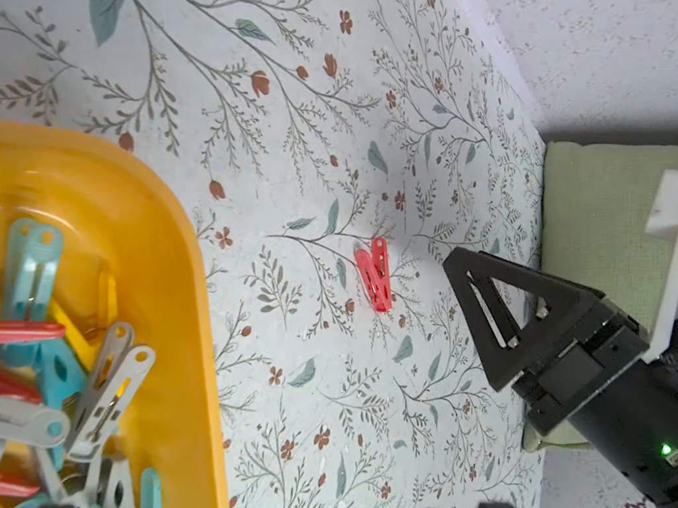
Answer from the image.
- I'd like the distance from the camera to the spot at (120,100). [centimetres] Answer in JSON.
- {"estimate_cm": 21.1}
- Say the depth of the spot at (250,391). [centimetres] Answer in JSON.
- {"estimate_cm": 26.8}
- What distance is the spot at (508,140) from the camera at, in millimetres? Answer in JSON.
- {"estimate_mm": 607}
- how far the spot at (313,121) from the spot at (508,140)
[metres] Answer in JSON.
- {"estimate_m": 0.374}
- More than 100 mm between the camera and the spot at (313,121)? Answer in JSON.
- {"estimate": true}
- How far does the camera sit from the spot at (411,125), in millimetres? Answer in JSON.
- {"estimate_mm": 421}
